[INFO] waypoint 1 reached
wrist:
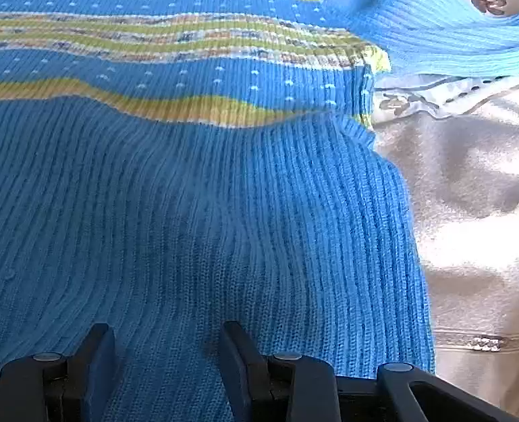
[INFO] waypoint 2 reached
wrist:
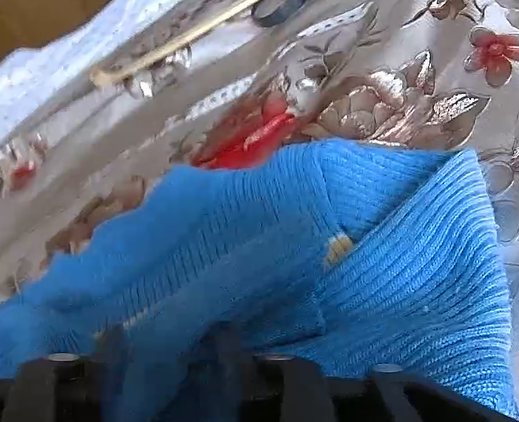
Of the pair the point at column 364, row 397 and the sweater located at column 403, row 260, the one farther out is the sweater located at column 403, row 260.
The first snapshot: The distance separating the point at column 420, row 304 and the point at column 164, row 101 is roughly seventeen centimetres.
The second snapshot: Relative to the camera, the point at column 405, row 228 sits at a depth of nineteen centimetres.
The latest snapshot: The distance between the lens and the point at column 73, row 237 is thirty-five centimetres.
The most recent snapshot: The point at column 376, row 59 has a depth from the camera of twenty-eight centimetres.
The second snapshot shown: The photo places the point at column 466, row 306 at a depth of sixteen centimetres.
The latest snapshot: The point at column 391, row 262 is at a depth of nineteen centimetres.
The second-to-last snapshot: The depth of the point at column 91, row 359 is ten centimetres.
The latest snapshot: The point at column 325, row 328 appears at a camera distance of sixteen centimetres.
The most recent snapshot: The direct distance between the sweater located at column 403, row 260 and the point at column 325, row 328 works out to four centimetres.
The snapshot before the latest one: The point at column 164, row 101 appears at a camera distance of twenty-seven centimetres.
